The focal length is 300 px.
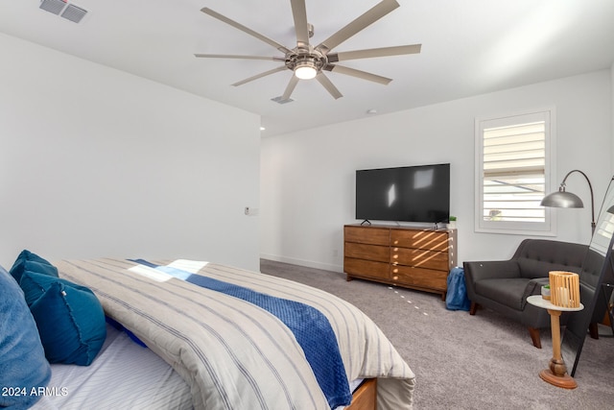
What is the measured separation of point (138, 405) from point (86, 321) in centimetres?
44

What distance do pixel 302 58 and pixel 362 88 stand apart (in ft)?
5.55

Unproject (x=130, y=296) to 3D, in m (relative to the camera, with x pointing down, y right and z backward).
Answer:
(0.42, -0.81, -1.37)

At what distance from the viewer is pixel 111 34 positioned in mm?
2621

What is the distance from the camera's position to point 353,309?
1.49 meters

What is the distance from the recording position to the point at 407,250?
13.4 feet

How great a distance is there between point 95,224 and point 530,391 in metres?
3.98

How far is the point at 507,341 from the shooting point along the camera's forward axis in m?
2.62

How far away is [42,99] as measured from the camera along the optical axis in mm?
2818

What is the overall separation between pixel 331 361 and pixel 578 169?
382 cm

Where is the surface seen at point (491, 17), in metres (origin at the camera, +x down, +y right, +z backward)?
(-1.46, 1.44, -2.32)

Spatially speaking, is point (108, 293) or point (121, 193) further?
point (121, 193)

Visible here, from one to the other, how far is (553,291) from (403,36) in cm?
229

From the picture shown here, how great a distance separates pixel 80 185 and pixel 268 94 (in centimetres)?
239

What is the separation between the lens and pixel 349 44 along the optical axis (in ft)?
8.84

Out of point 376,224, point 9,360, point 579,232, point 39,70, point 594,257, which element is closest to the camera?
point 9,360

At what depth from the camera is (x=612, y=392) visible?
1918 millimetres

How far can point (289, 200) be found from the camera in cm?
613

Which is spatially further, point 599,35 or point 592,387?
point 599,35

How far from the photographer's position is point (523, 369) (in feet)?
7.15

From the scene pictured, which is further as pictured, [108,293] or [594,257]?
[594,257]

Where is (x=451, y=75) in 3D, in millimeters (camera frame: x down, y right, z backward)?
(-1461, 1629, -3357)

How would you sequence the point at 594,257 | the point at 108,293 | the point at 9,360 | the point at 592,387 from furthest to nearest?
1. the point at 594,257
2. the point at 592,387
3. the point at 108,293
4. the point at 9,360
